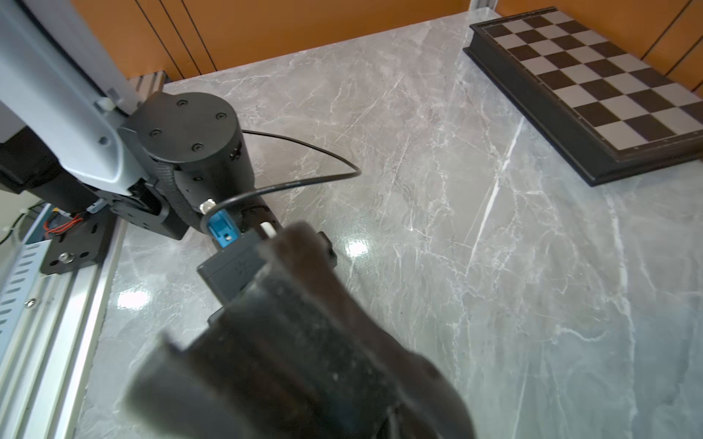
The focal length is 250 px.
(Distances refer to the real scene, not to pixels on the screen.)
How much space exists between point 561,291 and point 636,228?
0.117 metres

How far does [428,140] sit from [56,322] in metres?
0.484

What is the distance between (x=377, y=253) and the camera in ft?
0.888

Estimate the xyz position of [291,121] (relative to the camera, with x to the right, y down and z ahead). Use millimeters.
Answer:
(-85, -139, 397)

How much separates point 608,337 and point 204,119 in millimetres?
359

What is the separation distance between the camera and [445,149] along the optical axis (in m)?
0.337

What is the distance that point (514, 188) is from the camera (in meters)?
0.297

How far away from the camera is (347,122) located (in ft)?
1.257

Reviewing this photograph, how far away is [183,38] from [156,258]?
429 mm

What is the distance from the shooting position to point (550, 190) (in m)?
0.291

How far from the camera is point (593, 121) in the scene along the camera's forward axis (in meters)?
0.289

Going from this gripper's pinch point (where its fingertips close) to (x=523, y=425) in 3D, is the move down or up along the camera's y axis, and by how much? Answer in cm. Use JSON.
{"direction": "down", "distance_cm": 10.1}

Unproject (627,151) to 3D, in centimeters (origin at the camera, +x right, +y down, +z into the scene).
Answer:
(30.4, -6.3, 26.3)

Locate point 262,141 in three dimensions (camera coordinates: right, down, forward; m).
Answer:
(-0.125, -0.105, 0.379)

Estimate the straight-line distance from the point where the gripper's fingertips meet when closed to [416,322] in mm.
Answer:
159

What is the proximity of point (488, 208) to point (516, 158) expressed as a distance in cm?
8.8

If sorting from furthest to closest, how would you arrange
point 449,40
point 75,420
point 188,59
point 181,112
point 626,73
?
1. point 188,59
2. point 449,40
3. point 626,73
4. point 75,420
5. point 181,112

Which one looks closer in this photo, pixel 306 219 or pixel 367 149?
pixel 306 219

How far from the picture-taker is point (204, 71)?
0.536m

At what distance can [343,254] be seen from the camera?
27.4 centimetres

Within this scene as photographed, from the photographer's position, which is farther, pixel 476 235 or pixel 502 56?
pixel 502 56

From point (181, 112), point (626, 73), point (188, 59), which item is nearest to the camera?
point (181, 112)

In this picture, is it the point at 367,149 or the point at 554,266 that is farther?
the point at 367,149

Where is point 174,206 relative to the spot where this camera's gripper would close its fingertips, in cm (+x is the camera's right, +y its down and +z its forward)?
(-12.8, -5.6, 9.1)

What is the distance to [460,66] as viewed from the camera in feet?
1.413

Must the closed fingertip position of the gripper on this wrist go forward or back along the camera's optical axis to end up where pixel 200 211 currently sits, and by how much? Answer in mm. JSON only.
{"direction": "forward", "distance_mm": 90}

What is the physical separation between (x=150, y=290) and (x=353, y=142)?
0.301 m
